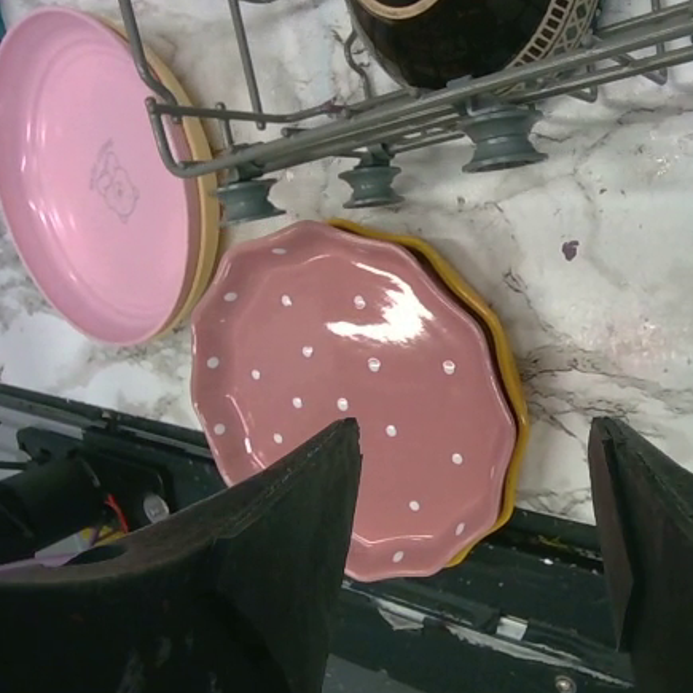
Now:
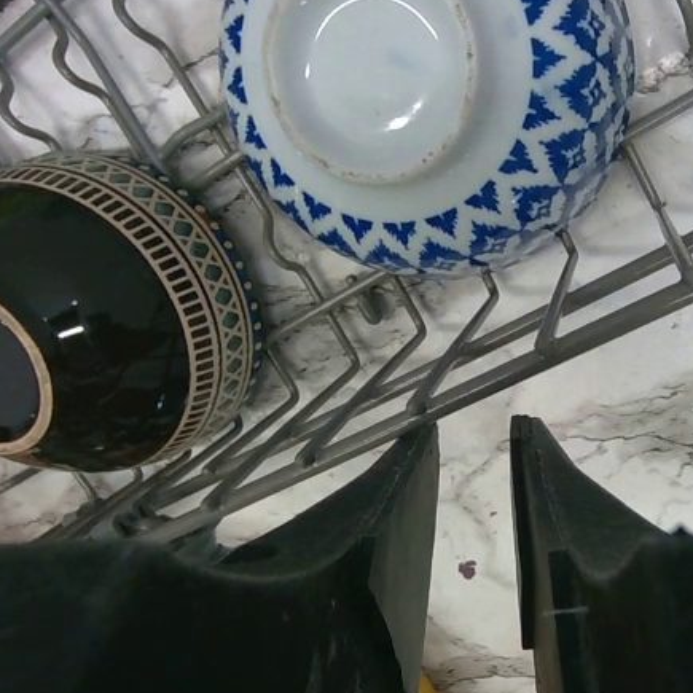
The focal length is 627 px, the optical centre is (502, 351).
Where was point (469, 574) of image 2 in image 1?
[570, 254]
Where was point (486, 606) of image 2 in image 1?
[580, 291]
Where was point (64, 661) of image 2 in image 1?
on the gripper
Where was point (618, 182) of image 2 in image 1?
out of view
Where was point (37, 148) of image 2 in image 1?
out of view
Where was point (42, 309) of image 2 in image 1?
out of view
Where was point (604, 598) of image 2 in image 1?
on the gripper
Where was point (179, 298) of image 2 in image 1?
out of view
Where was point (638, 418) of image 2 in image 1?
out of view
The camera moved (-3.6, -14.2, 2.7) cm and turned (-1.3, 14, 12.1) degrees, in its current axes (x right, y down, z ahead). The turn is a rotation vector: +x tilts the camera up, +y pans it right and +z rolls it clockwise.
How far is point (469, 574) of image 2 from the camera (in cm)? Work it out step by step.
In image 1: (570, 254)
Lens distortion: small
Corrected for the turn = (570, 254) rotated by (1.3, -14, -12.1) degrees = (393, 243)
Shift in y = 243 − 574 = -331 px
Pixels from centre = 243 − 351 = -108 px
Depth = (focal length × move down − pixels from centre × move ahead) / shift = (627 × (-14.2) − (-108) × 2.7) / (-331) = (-8903.4 − (-291.6)) / (-331) = -8611.8 / (-331) = 26.0 cm
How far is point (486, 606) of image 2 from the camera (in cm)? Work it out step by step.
In image 1: (580, 291)
Lens distortion: small
Corrected for the turn = (580, 291) rotated by (1.3, -14, -12.1) degrees = (411, 278)
Shift in y = 278 − 606 = -328 px
Pixels from centre = 278 − 351 = -73 px
Depth = (focal length × move down − pixels from centre × move ahead) / shift = (627 × (-14.2) − (-73) × 2.7) / (-328) = (-8903.4 − (-197.1)) / (-328) = -8706.3 / (-328) = 26.5 cm
